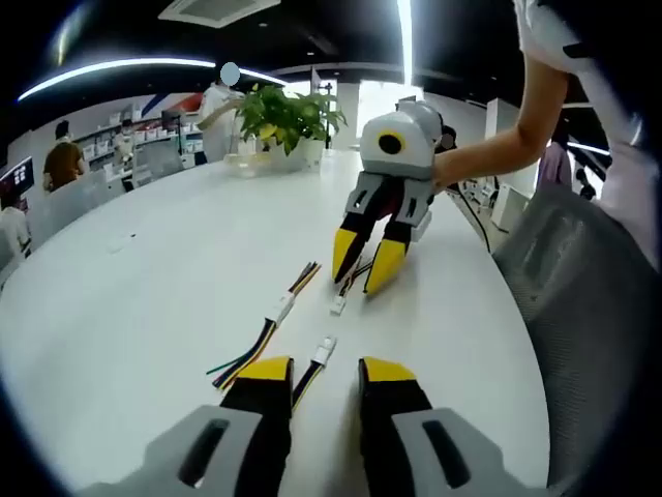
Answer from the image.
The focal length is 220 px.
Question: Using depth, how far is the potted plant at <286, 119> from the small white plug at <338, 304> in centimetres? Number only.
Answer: 62.6

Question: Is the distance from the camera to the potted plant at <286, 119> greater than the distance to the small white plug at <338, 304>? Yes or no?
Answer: Yes.

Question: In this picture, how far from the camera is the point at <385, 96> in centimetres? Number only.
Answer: 437.8

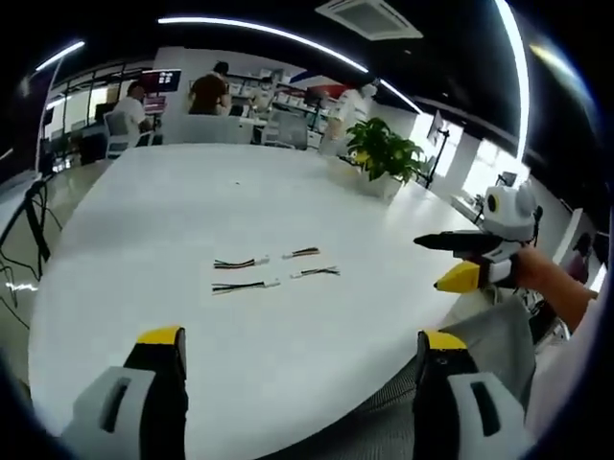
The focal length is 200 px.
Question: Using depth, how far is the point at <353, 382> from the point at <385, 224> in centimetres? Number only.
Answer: 50.5

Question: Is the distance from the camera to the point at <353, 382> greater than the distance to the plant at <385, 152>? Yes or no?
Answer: No.

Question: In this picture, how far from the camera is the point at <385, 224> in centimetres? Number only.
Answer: 60.7

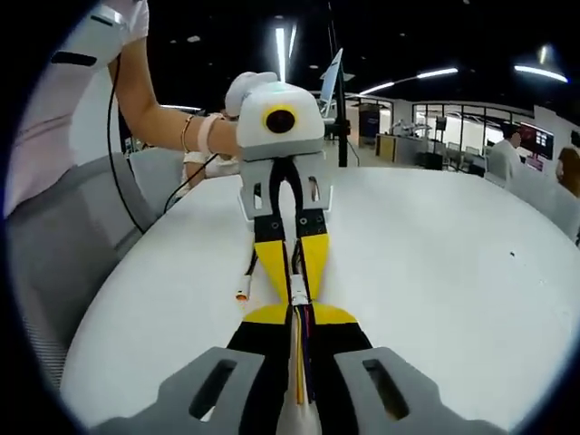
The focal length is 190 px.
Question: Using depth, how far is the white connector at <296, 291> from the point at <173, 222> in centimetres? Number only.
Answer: 27.7

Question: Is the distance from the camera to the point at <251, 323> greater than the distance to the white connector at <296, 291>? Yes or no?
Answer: No.

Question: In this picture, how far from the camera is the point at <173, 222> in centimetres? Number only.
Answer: 29.1

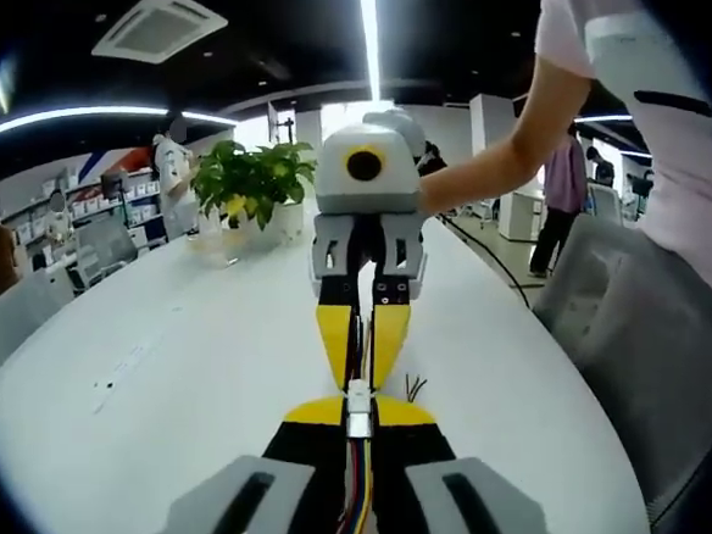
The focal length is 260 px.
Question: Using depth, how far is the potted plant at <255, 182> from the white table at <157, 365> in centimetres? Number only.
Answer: 48.5

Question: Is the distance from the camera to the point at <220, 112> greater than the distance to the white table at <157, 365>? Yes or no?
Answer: Yes.

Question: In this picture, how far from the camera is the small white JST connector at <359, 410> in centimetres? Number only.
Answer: 10.4

